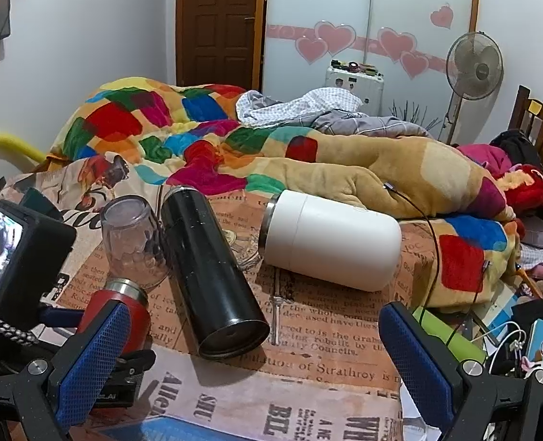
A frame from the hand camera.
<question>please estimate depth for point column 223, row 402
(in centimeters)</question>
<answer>Approximately 21.3 cm.</answer>
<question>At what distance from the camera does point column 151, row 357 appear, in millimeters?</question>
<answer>Looks like 204 mm.</answer>
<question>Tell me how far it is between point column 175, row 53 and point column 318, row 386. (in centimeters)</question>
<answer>Just about 305.0 cm.</answer>
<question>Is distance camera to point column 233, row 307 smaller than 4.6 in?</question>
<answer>no</answer>
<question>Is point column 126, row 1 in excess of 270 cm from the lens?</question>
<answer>no</answer>
